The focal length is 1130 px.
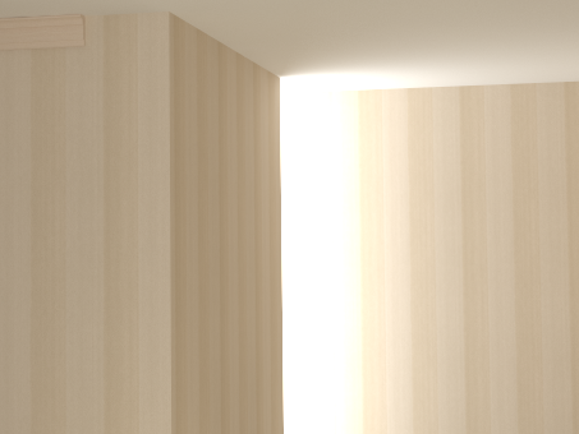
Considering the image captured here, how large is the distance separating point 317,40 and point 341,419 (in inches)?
105

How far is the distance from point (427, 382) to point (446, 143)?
145 cm

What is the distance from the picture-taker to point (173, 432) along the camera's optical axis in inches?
180

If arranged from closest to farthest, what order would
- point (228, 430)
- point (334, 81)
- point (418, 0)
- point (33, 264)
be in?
point (418, 0) < point (33, 264) < point (228, 430) < point (334, 81)

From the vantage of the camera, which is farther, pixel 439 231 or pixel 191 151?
pixel 439 231

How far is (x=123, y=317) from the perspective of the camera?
4618 mm

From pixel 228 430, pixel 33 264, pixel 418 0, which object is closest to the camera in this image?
pixel 418 0

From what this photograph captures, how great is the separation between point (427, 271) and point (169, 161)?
268 cm

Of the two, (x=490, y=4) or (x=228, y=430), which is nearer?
(x=490, y=4)

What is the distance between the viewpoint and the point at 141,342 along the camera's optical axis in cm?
460

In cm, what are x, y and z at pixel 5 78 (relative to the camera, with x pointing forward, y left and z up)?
(476, 118, 58)

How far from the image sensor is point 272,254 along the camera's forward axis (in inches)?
245

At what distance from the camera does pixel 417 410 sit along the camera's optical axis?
685 cm

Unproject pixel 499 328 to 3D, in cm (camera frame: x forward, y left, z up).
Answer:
(675, -125, -67)

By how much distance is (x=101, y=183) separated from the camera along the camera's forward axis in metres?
4.65

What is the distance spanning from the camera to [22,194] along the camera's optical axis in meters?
4.73

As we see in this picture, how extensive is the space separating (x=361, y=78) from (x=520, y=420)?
224 cm

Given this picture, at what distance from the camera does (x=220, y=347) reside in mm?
5229

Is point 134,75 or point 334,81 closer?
point 134,75

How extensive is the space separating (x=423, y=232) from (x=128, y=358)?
2.73 m

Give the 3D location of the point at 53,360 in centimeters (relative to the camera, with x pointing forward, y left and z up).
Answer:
(468, 96, -58)

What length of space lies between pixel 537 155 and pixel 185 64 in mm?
2730

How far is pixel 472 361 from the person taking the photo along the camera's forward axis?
678 cm
